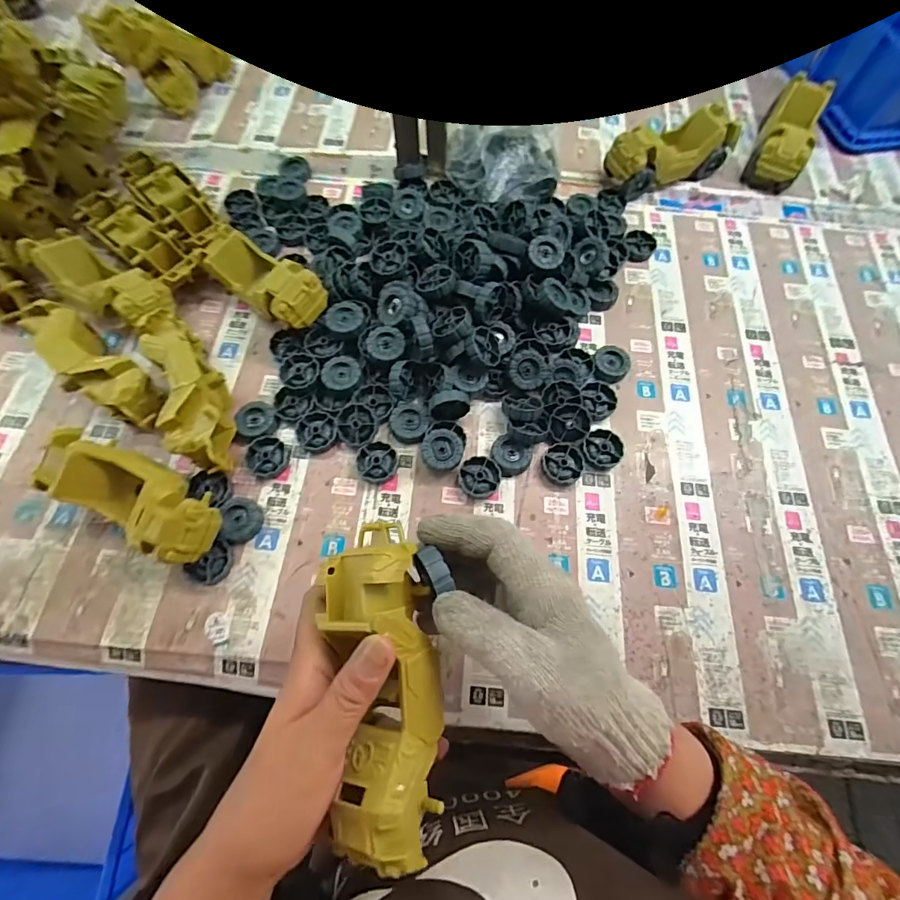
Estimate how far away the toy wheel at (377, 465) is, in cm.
40.5
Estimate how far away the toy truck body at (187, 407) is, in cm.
40.6
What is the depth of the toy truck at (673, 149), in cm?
54.1
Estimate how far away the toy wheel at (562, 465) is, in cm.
41.3
